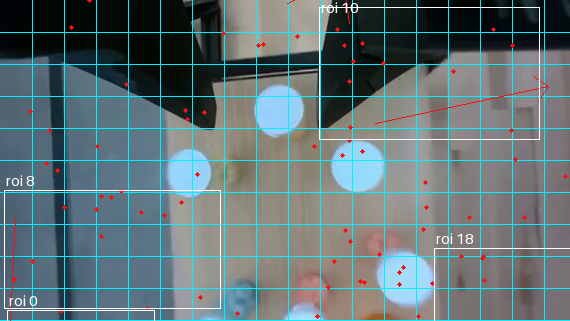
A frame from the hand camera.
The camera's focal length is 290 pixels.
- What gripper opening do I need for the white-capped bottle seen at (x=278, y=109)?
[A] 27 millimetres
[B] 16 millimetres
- A
